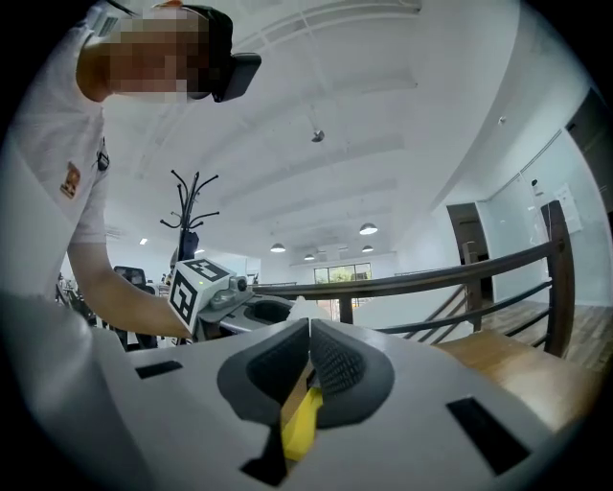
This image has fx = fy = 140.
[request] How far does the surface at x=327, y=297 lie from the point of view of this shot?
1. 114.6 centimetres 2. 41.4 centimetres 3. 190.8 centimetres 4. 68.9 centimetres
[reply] 4
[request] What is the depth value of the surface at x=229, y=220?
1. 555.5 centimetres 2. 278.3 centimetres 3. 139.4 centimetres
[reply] 1
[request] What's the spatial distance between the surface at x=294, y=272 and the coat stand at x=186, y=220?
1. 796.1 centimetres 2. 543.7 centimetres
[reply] 1
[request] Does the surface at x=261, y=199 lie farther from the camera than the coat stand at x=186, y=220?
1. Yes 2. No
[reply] 1
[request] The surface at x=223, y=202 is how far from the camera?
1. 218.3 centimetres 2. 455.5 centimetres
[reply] 2
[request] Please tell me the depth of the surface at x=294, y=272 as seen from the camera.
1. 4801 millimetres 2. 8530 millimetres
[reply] 2
